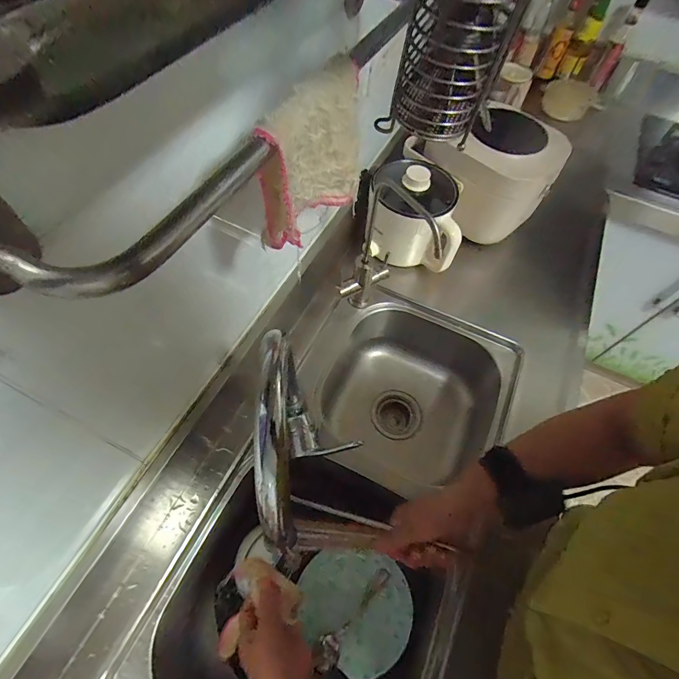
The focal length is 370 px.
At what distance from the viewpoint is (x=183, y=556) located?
520 mm

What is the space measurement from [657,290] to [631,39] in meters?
0.831

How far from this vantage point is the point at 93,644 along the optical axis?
18.02 inches

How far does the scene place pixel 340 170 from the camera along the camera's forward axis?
0.329 metres

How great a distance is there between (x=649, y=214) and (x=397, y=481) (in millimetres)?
969

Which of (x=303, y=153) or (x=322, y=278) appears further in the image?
(x=322, y=278)

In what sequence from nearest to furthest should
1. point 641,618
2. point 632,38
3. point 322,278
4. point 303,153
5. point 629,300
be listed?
point 641,618, point 303,153, point 322,278, point 632,38, point 629,300

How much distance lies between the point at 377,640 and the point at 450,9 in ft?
2.402

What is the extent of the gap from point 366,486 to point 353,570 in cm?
12.7

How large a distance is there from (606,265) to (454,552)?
139.9cm

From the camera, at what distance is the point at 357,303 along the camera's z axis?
29.15 inches

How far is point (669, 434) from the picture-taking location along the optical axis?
0.316 meters

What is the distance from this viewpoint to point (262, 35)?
344 mm

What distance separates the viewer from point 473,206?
78.5 centimetres

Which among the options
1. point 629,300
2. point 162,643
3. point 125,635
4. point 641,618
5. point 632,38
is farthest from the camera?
point 629,300

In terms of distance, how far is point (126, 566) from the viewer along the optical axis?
491 mm

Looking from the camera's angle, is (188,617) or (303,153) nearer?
(303,153)

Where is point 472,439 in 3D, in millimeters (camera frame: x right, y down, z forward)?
(324, 244, 894)

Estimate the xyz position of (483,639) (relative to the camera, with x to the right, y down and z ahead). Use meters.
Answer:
(0.217, 0.451, 0.546)

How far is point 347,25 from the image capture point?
46.8 cm

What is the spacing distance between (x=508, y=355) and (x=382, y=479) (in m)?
0.354

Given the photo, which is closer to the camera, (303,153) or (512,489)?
(303,153)

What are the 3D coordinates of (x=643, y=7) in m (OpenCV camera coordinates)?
(0.837, -0.912, 1.034)
